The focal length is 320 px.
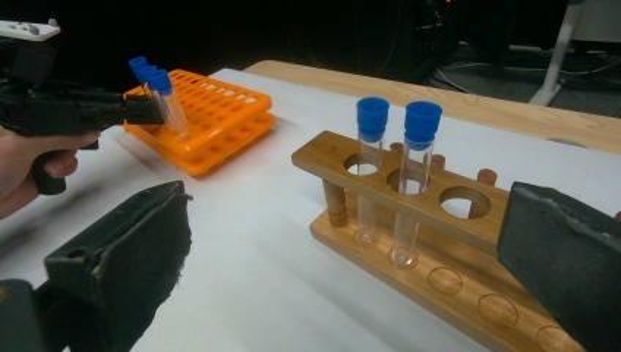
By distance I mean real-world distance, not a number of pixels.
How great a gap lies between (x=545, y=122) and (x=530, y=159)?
102 mm

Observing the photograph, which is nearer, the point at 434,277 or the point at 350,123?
the point at 434,277

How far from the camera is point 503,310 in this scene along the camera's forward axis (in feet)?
0.583

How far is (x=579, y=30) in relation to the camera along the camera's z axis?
4.148 ft

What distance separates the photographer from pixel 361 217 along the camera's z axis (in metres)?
0.215

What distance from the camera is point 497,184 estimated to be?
0.886ft

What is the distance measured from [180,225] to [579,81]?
1955 mm

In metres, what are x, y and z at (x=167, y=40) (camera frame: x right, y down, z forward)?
(-0.508, -0.483, 1.132)

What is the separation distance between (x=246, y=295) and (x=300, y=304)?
42 millimetres

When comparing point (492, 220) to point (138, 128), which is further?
point (138, 128)

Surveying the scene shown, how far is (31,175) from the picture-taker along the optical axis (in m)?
0.312

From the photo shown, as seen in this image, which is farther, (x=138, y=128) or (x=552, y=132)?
(x=138, y=128)

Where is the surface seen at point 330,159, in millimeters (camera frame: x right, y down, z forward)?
(13, -10, 197)

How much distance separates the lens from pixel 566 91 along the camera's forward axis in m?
1.431

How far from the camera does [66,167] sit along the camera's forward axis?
31.8cm

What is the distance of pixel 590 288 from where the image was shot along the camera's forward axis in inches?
2.43

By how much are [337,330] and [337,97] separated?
1.046 feet
